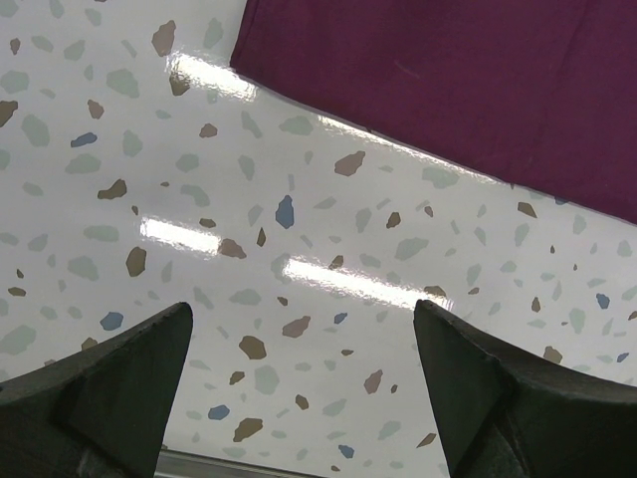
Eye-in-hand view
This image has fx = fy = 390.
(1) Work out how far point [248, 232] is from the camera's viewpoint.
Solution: About 0.257 m.
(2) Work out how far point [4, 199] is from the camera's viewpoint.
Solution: About 0.236 m.
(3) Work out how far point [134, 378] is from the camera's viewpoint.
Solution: About 0.101 m.
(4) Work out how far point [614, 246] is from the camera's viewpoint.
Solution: About 0.288 m.
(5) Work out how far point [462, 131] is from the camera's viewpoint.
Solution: About 0.255 m.
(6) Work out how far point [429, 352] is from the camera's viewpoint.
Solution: About 0.129 m.
